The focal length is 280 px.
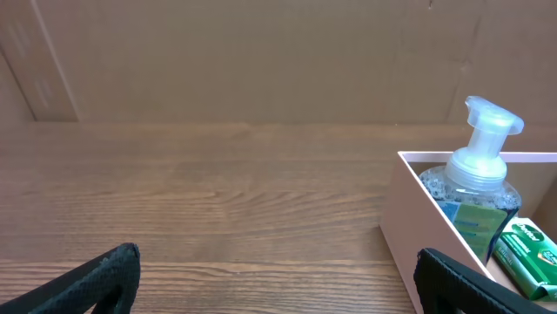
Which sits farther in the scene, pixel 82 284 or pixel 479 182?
pixel 479 182

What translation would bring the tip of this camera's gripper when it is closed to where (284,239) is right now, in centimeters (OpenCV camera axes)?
(0.6, 6.0, 23.1)

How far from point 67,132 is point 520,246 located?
74.5 cm

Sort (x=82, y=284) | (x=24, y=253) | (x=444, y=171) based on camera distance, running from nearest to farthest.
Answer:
(x=82, y=284) → (x=444, y=171) → (x=24, y=253)

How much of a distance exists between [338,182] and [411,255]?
6.95 inches

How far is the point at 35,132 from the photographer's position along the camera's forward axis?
56.8 cm

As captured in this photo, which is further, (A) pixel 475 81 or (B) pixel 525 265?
(A) pixel 475 81

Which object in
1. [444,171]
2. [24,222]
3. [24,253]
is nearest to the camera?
[444,171]

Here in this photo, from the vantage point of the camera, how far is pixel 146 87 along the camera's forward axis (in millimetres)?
572

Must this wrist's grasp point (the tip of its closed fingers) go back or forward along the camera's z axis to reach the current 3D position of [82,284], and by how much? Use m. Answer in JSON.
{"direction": "back", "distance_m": 0.027}

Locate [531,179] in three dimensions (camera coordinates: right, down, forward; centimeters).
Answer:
(27.8, 2.4, 30.9)

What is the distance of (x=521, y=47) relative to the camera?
0.544 meters

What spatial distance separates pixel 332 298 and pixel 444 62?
0.513m

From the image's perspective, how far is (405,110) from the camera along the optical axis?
606 mm

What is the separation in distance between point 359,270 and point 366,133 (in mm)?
343

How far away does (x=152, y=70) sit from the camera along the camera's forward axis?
1.813 feet

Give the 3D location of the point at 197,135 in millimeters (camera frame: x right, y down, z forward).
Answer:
(-163, -44, 561)

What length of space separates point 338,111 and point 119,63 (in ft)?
1.477

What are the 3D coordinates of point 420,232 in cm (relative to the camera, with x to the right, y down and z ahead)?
(12.2, 6.4, 24.4)

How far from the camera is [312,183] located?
422 mm

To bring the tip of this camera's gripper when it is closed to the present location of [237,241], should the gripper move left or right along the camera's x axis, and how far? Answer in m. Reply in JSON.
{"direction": "left", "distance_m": 0.047}

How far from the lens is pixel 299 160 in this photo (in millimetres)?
480

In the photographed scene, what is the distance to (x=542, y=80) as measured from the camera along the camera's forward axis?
22.80 inches

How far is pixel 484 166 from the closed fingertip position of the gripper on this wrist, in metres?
0.213

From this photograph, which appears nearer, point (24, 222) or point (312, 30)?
point (24, 222)

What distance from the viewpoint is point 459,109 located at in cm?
60.7

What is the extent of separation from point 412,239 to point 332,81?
1.268 feet
